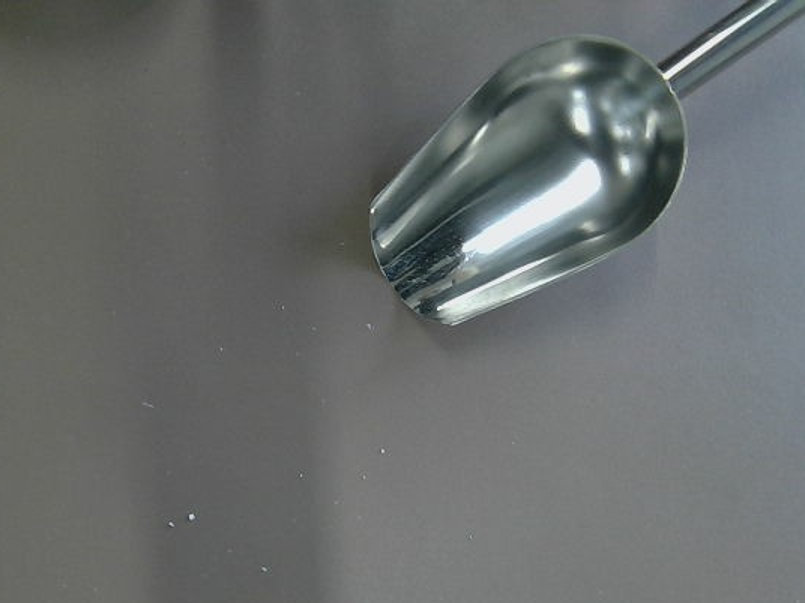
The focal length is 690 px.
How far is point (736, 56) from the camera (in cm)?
29.4
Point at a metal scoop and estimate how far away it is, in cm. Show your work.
Pixel: (541, 173)
Opposite edges: (522, 52), (663, 210)
Size in the image = √((663 - 522)² + (210 - 52)²) = 212 px
Physical size ≈ 9.2 cm
Depth = focal length × physical size / size in the image = 690 × 9.2 / 212 = 29.9 cm
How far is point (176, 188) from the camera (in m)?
0.346
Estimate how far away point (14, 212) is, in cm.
34.9
